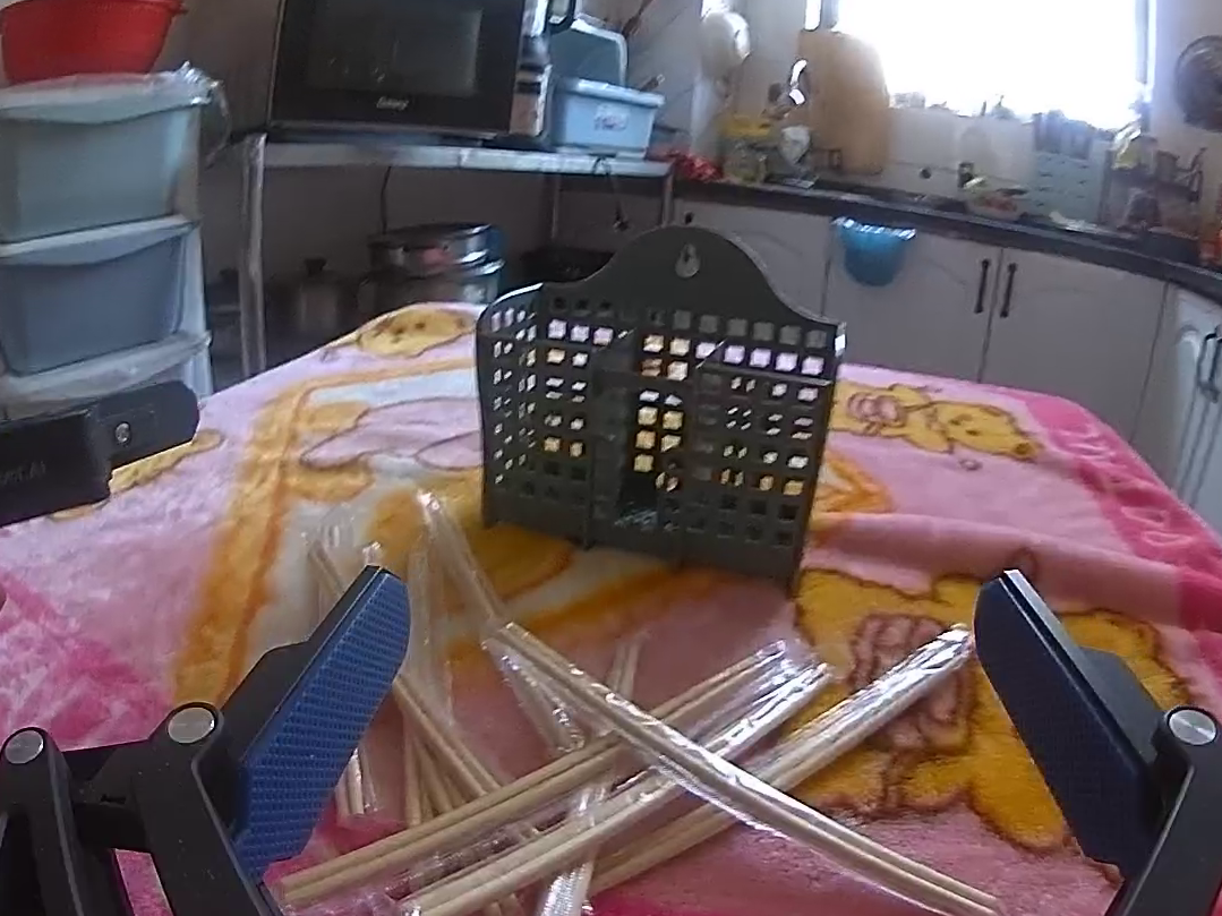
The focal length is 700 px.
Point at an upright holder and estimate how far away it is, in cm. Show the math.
Location: (661, 412)
Endpoints: (476, 353), (828, 425)
Size in pixels = sqrt((828 - 476)**2 + (425 - 353)**2) = 359 px
Actual size ~ 17.3 cm
Distance = focal length * actual size / size in pixels = 700 * 17.3 / 359 = 33.7 cm
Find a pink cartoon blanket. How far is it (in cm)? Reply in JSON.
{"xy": [1097, 503], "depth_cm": 45.1}
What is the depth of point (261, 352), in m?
0.800
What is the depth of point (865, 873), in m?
0.166
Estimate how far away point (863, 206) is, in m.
1.564
